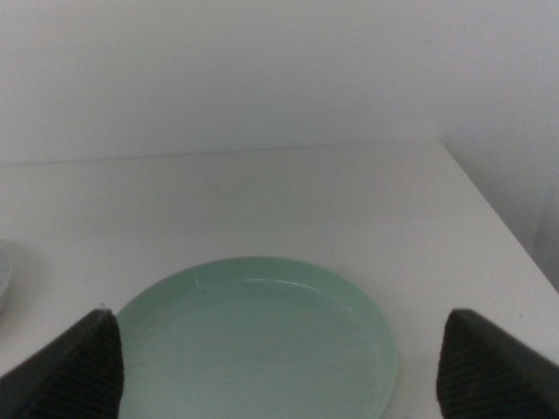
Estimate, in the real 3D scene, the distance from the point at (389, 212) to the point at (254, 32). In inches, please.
9.8 inches
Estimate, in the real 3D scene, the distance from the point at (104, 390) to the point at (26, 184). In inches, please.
21.0 inches
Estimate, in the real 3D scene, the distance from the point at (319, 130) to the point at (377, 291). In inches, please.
11.2 inches
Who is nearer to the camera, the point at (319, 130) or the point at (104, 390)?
the point at (104, 390)
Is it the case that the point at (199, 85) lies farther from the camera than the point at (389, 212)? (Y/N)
Y
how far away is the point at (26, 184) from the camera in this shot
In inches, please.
22.6 inches
